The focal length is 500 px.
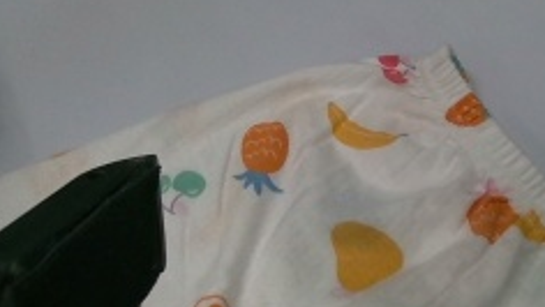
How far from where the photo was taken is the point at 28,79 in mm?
315

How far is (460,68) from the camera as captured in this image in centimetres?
23.4

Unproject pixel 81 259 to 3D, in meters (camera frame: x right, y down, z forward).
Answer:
(-0.024, 0.014, 0.070)

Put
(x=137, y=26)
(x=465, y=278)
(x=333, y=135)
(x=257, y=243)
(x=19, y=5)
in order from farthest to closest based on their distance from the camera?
(x=19, y=5), (x=137, y=26), (x=333, y=135), (x=257, y=243), (x=465, y=278)

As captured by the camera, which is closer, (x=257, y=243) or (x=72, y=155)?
(x=257, y=243)

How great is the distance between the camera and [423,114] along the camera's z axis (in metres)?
0.23

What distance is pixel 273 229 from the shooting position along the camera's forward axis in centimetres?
22.1

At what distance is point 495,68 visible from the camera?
0.25 meters

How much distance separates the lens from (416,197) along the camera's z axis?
211 mm

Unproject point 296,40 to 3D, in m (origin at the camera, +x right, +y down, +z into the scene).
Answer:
(0.015, -0.066, 0.291)

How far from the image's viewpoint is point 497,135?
21.3 cm

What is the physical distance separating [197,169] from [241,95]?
4.7 cm

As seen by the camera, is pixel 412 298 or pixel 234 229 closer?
pixel 412 298

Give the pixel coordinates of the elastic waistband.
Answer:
(516, 169)

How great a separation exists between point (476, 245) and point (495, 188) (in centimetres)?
2.9

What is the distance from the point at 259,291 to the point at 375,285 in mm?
46

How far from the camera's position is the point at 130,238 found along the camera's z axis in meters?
0.08

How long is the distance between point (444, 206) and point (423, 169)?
2.1cm
